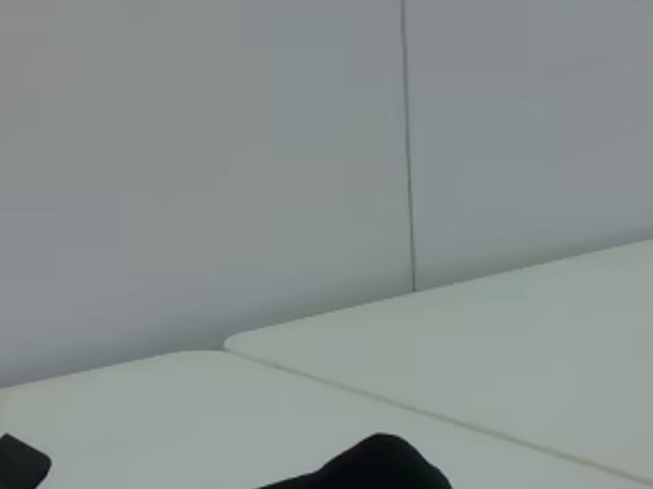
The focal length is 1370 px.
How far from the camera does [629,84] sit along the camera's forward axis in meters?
1.11

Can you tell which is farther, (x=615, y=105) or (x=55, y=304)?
(x=615, y=105)

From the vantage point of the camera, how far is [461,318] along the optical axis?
91.5 cm

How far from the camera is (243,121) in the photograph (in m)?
0.91

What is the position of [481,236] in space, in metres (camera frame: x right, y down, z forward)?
(0.117, -0.006, 1.042)

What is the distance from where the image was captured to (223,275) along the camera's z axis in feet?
3.00

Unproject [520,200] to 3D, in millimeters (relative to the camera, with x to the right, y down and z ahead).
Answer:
(148, -34, 1059)

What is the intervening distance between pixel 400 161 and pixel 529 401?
311 mm

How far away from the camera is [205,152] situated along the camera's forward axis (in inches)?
35.21

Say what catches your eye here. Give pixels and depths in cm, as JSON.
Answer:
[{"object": "pale wall", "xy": [230, 30], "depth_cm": 89.2}]

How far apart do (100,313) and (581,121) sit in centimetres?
42.8

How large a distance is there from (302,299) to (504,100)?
22.4cm

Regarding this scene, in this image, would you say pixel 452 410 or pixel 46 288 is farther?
pixel 46 288

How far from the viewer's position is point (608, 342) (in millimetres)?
830

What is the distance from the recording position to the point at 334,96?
94.7cm

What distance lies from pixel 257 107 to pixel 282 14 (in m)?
0.06

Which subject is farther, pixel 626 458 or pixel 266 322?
pixel 266 322

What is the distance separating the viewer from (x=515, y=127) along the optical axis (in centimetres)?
104.7
